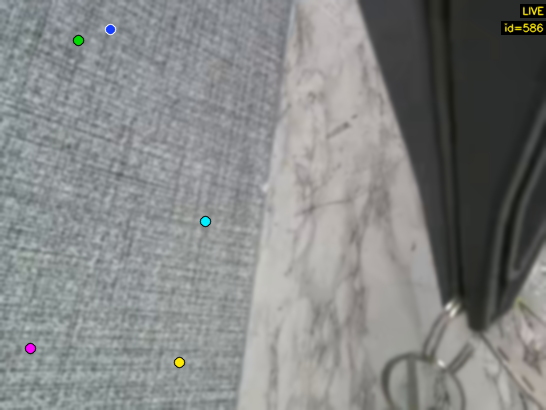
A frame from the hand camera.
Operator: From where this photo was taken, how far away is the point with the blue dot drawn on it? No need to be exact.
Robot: Approximately 64 cm.
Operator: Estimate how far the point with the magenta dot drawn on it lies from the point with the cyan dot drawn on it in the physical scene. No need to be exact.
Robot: About 23 cm apart.
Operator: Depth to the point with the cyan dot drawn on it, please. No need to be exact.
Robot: Looks like 67 cm.
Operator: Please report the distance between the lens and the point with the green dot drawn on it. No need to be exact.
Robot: It's roughly 62 cm from the lens.
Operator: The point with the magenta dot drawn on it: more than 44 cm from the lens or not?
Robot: yes
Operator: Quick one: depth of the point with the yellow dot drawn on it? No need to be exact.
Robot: I'd estimate 63 cm.
